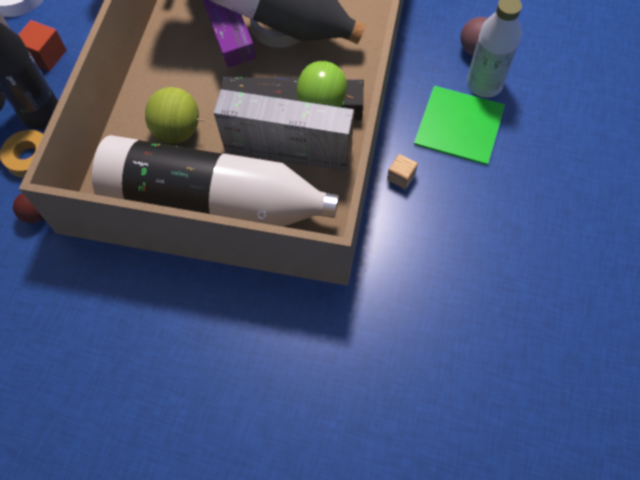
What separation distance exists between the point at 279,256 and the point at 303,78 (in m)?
0.243

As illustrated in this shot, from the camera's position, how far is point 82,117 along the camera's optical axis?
89.6 cm

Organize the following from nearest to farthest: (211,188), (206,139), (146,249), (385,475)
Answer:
1. (385,475)
2. (211,188)
3. (146,249)
4. (206,139)

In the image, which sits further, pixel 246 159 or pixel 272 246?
pixel 246 159

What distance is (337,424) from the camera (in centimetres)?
78.4

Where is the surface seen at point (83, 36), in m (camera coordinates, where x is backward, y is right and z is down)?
(-1.050, -0.373, -0.321)

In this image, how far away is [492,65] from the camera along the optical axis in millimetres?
924

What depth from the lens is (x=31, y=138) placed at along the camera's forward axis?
944mm

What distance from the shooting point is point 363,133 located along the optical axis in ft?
3.146

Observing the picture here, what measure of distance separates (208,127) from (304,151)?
0.525 ft

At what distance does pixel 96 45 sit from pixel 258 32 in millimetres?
245

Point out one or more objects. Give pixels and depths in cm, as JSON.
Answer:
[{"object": "bottle", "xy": [495, 50], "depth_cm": 89.8}]

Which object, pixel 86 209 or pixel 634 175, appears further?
pixel 634 175

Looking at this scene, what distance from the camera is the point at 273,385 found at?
80.6 centimetres

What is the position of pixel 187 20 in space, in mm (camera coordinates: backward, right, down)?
(-1057, -210, -349)

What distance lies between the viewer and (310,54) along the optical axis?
1.024 meters

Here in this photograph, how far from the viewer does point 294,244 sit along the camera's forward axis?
2.553 ft

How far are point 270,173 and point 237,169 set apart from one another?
42 millimetres
